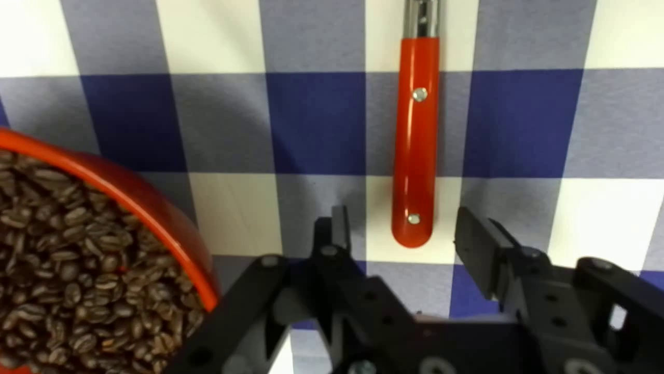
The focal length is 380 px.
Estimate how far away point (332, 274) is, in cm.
11.3
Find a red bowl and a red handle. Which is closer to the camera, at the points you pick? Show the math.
Red bowl: pixel (118, 182), depth ≈ 12.2 cm
Red handle: pixel (413, 182), depth ≈ 15.8 cm
Compare the depths: 12.2 < 15.8
Closer to the camera: red bowl
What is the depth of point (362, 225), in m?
0.178
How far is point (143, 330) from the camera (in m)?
0.183
